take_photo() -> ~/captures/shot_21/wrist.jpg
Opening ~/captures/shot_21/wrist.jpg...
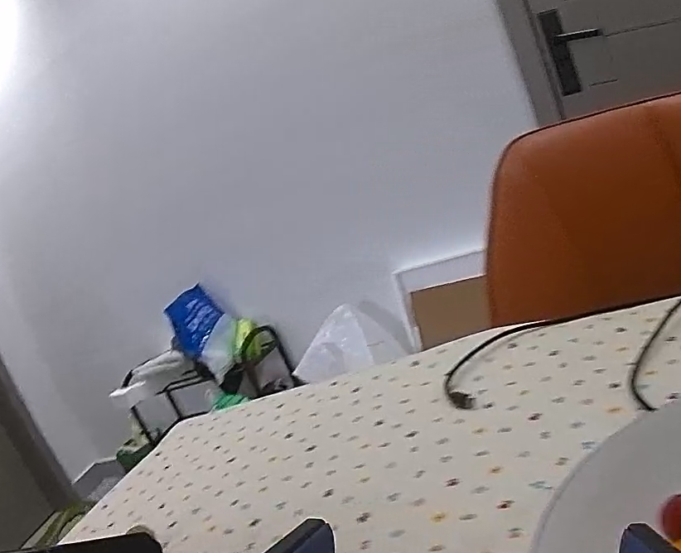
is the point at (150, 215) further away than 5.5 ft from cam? yes
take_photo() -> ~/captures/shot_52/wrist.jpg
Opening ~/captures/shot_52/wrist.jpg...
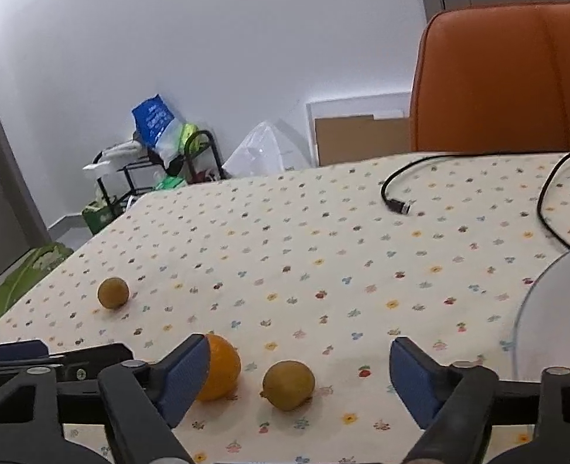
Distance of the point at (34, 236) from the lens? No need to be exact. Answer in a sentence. In this image, the depth of the point at (34, 236) is roughly 8 ft.
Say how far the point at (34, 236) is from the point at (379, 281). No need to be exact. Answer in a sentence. From the point at (34, 236) to the point at (379, 281) it is 9 ft.
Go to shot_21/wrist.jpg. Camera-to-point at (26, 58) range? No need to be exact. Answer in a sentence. The point at (26, 58) appears at a camera distance of 7 ft.
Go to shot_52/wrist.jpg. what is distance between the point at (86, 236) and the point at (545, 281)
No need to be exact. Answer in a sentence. Measured in 3D, the distance from the point at (86, 236) to the point at (545, 281) is 9 ft.
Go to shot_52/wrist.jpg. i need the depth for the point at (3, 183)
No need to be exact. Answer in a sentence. Measured from the camera, the point at (3, 183) is 8 ft away.
